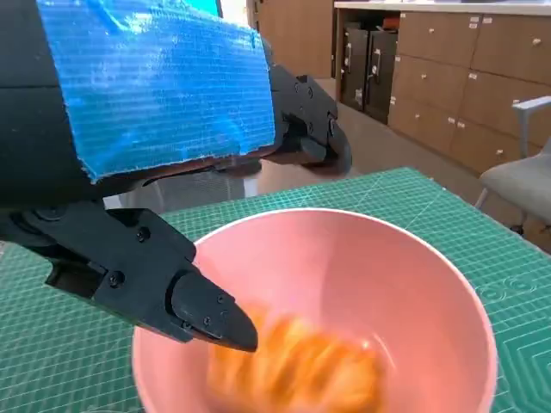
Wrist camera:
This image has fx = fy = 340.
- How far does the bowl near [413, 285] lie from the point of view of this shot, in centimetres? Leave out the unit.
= 23.4
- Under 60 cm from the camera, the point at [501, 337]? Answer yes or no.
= yes
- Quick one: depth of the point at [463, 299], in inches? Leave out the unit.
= 7.6
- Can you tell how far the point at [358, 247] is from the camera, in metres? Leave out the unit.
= 0.271
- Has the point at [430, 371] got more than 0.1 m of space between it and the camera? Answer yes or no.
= yes
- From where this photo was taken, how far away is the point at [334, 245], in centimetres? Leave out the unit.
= 28.1
